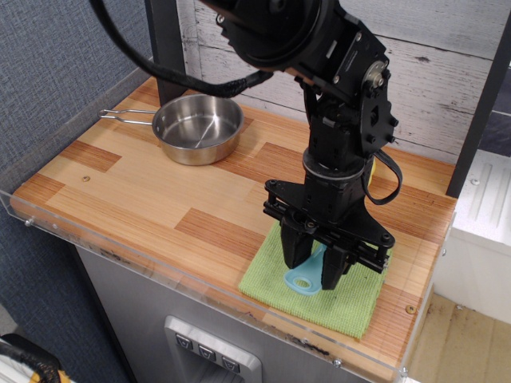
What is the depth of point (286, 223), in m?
0.36
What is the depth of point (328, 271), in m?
0.35
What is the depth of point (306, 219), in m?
0.36
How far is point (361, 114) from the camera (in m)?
0.27
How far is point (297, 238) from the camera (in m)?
0.36
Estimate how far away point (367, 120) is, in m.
0.27
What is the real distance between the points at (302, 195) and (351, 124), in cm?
8.6
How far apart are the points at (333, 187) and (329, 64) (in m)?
0.10
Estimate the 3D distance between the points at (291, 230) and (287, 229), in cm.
0.4
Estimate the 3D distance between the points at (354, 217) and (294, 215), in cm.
4.6
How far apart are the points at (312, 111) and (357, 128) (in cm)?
2.9
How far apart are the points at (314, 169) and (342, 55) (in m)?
0.09
